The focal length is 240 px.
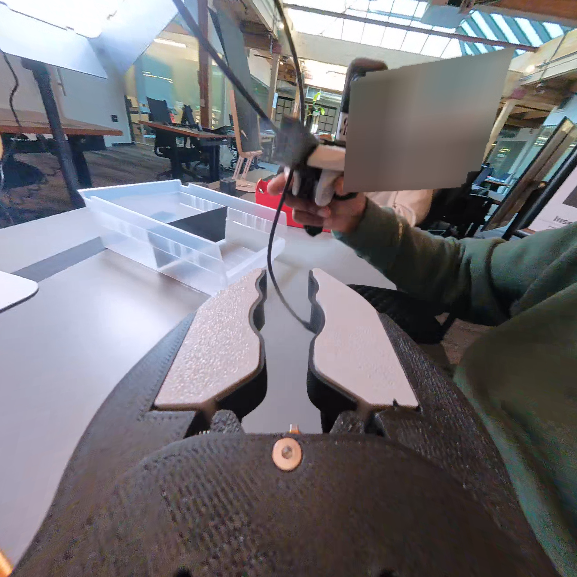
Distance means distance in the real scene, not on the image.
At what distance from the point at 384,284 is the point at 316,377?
495 mm

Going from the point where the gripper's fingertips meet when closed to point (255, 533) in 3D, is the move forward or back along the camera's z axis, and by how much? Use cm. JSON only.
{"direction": "back", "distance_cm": 10.4}

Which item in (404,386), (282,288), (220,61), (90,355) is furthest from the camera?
(282,288)

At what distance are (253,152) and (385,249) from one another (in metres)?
0.99

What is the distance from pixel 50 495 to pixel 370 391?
248 mm

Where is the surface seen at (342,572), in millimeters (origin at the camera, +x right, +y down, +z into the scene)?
(8, 43, 37)

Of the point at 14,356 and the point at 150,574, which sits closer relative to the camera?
the point at 150,574

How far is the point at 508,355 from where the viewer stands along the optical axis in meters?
0.27

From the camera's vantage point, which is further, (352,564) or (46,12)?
(46,12)

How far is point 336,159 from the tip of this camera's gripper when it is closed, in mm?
138

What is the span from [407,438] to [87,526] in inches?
2.50

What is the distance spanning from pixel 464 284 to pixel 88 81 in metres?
6.61

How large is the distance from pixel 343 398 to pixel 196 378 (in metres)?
0.04

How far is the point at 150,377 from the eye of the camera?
0.228 feet

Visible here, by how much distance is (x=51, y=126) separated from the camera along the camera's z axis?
1.805 ft

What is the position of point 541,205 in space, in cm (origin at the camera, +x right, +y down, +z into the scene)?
(58.1, -19.0, 55.6)

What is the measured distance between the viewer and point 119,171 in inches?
142.83

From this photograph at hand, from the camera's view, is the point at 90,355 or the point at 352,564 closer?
the point at 352,564

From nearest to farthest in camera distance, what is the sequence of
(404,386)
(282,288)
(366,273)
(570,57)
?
1. (404,386)
2. (282,288)
3. (366,273)
4. (570,57)

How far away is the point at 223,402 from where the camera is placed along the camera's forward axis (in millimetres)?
64

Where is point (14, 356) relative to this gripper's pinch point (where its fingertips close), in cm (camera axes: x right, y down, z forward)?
(-28.3, 7.9, 10.6)

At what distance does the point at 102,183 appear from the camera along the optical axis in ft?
9.92

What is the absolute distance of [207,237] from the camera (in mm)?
507

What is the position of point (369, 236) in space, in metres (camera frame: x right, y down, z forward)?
(0.118, -0.075, 0.353)

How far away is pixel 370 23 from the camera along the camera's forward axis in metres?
4.89

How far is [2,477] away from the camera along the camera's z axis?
0.574 feet

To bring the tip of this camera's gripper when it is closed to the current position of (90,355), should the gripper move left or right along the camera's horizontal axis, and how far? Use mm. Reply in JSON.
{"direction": "left", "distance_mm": 218}
